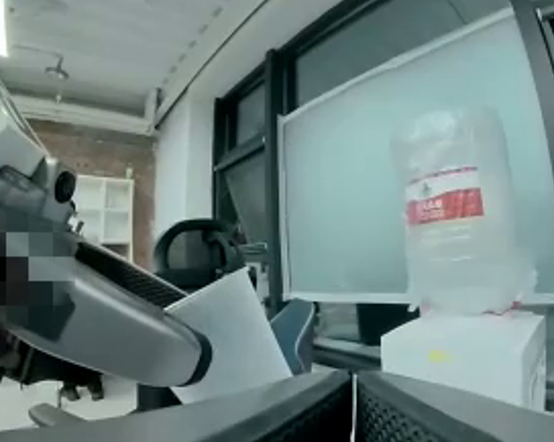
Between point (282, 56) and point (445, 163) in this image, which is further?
point (282, 56)

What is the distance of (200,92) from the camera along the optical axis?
296.0cm

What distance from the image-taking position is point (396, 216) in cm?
138.4

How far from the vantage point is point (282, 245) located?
2105 mm

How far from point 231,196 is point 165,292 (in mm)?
2688

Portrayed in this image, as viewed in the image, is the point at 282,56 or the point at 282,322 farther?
the point at 282,56

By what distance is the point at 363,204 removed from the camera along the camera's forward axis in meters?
1.555

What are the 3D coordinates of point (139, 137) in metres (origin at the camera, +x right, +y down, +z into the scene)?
(-1.647, -0.967, 3.617)

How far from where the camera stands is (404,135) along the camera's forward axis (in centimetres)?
61.7

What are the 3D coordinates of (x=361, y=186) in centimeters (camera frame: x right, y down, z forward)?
(43.8, -18.6, 156.8)

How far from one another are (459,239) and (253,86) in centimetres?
259.5

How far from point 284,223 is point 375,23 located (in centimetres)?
141.4

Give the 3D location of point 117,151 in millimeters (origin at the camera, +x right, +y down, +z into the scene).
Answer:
(-1837, -769, 3459)

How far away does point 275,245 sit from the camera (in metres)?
2.117

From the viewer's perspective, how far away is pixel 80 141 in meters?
3.257

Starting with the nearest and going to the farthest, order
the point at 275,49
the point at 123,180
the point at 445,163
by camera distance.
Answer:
the point at 445,163 < the point at 275,49 < the point at 123,180

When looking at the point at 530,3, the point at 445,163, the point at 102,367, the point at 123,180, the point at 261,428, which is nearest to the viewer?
the point at 261,428

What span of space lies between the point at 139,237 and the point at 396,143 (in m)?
3.335

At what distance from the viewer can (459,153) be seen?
0.517 metres

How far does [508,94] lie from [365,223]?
911 mm

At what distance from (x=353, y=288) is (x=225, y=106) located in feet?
7.492

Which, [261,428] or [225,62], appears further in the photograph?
[225,62]

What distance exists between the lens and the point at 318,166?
1.862 m
